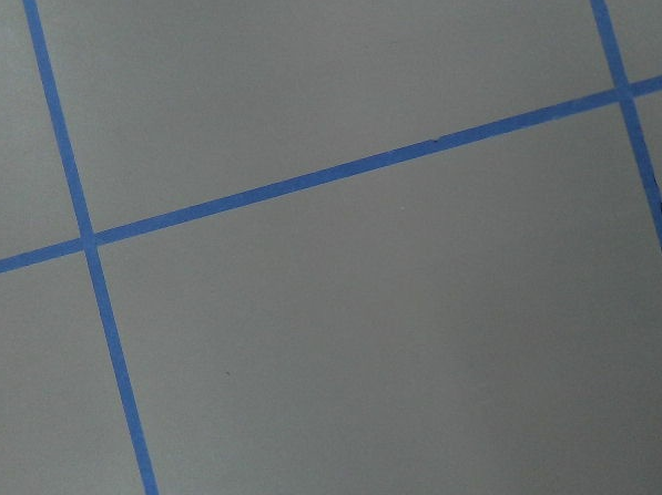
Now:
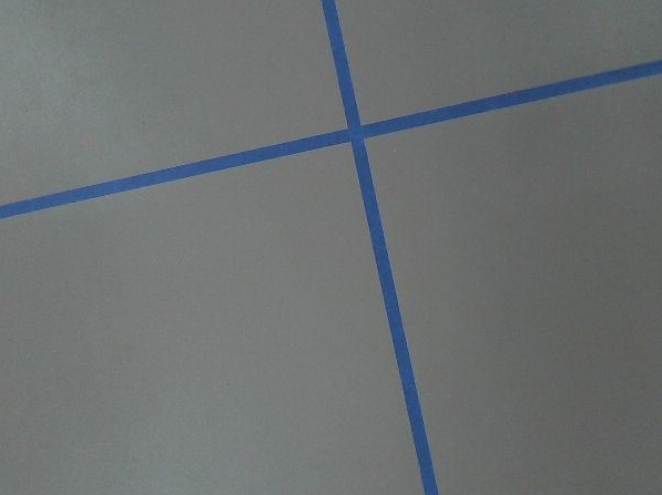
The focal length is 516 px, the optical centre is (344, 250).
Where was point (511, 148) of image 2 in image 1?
[240, 251]
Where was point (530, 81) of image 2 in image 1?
[256, 182]
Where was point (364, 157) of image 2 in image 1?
[97, 265]
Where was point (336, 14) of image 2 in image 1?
[64, 123]
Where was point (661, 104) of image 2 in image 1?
[386, 199]
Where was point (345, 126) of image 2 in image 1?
[77, 235]
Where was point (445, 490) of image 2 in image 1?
out of view
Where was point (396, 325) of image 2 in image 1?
[136, 432]
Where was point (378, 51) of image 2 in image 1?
[106, 158]
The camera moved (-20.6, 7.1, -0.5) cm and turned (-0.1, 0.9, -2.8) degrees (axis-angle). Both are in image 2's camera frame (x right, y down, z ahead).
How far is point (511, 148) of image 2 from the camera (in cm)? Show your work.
Match in image 1: (240, 251)
Lens distortion: small
Corrected for the turn = (240, 251) rotated by (0.1, -0.9, 2.8) degrees = (232, 245)
Disparity in x = 232 - 511 = -279 px
Pixels from centre = 232 - 344 = -112 px
Depth = (focal length · move right - pixels from centre · move ahead) / disparity = (516 · (-20.6) - (-112) · (-0.5)) / (-279) = (-10629.6 - 56) / (-279) = -10685.6 / (-279) = 38.3 cm
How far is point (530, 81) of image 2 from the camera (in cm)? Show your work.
Match in image 1: (256, 182)
Lens distortion: small
Corrected for the turn = (256, 182) rotated by (0.1, -0.9, 2.8) degrees = (251, 176)
Disparity in x = 251 - 530 = -279 px
Pixels from centre = 251 - 344 = -93 px
Depth = (focal length · move right - pixels from centre · move ahead) / disparity = (516 · (-20.6) - (-93) · (-0.5)) / (-279) = (-10629.6 - 46.5) / (-279) = -10676.1 / (-279) = 38.3 cm
